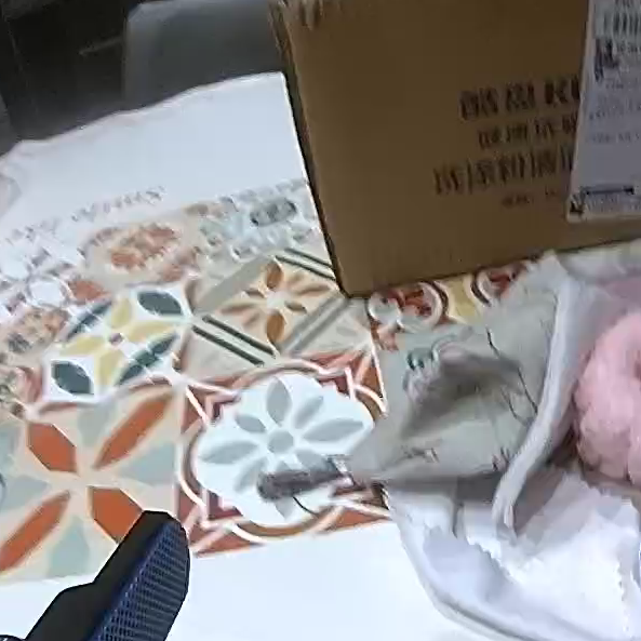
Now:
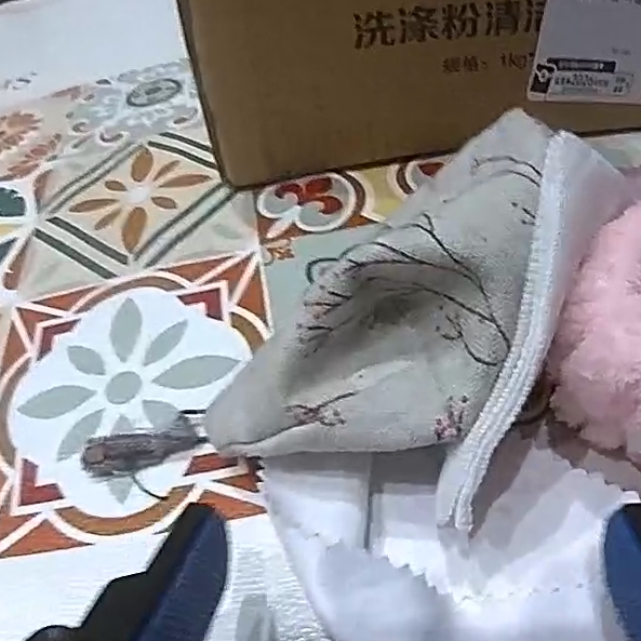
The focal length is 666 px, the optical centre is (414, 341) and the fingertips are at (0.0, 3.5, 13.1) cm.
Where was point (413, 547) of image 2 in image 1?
[483, 538]
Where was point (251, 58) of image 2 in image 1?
[360, 204]
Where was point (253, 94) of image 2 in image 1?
[363, 230]
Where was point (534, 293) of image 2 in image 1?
[550, 380]
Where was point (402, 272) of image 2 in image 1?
[472, 366]
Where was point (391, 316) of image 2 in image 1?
[467, 392]
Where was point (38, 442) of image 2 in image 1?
[218, 480]
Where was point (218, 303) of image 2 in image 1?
[346, 383]
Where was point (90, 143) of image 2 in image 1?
[226, 256]
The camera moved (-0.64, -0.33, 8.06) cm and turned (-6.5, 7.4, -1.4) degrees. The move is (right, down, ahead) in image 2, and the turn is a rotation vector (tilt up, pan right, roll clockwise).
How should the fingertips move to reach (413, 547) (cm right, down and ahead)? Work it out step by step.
Same point in image 1: (483, 538)
Lens distortion: small
Without the rotation = (483, 538) rotated by (6.5, -7.4, 1.4) degrees = (392, 458)
Disparity in y = 458 - 547 = -89 px
Pixels from centre = 458 - 341 = 117 px
Depth = (focal length * move down - pixels from centre * move ahead) / disparity = (666 * (-0.33) - 117 * 8.06) / (-89) = (-219.78 - 943.02) / (-89) = -1162.8 / (-89) = 13.1 cm
Right of the camera ≈ 0.0 cm
Down from the camera ≈ 4.2 cm
Offset = (right, down, depth) - fingertips = (0.0, 4.2, 13.1) - (0.0, 3.5, 13.1) = (0.0, 0.7, 0.0) cm
Would closing now pinch that exact spot? yes
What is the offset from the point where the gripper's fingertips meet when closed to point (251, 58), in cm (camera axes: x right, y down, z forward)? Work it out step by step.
Same point in image 1: (360, 204)
Lens distortion: too large to triangulate
Estimated depth ≈ 19.3 cm
Right of the camera ≈ -5.2 cm
Down from the camera ≈ -9.0 cm
Offset = (right, down, depth) - fingertips = (-5.2, -9.0, 19.3) - (0.0, 3.5, 13.1) = (-5.2, -12.5, 6.2) cm
Would closing now pinch that exact spot? no
